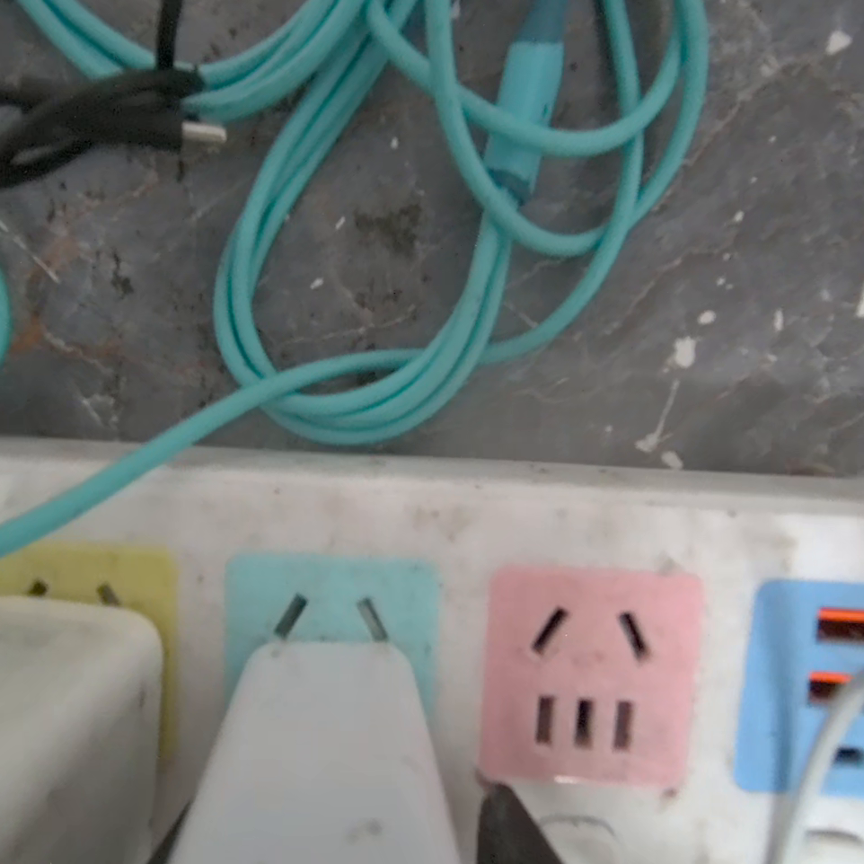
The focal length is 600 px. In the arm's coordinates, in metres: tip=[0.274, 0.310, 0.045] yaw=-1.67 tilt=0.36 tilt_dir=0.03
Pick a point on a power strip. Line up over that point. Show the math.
Power strip: at (627, 620)
Where the gripper would land: (361, 695)
Error right in the picture: about 0.043 m
Error up in the picture: about 0.027 m
Picture right, in the arm's axes = (cos(yaw), sin(yaw)) = (cos(-1.67), sin(-1.67)) = (-0.099, -0.995)
Picture up, in the arm's axes = (-sin(yaw), cos(yaw)) = (0.995, -0.099)
Move = error right * picture right + error up * picture up = 0.043 * (-0.099, -0.995) + 0.027 * (0.995, -0.099) = (0.023, -0.045) m
Target = tip + move = (0.274, 0.310) + (0.023, -0.045) = (0.297, 0.265) m
Distance to move = sqrt(0.023^2 + (-0.045)^2) = 0.051 m
Lined up already (within 0.02 m)? 0.051 >= 0.02, so no
